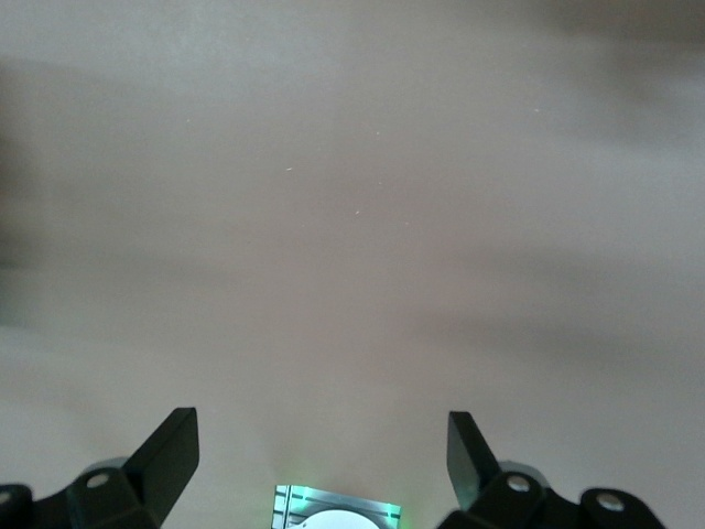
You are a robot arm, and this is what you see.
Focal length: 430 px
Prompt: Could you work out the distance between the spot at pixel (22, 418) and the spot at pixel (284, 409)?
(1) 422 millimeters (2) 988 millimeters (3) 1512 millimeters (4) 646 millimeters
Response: 1

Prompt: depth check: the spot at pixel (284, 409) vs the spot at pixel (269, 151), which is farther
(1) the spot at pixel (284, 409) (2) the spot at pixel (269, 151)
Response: 1

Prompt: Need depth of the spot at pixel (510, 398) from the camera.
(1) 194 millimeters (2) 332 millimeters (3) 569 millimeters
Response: 3

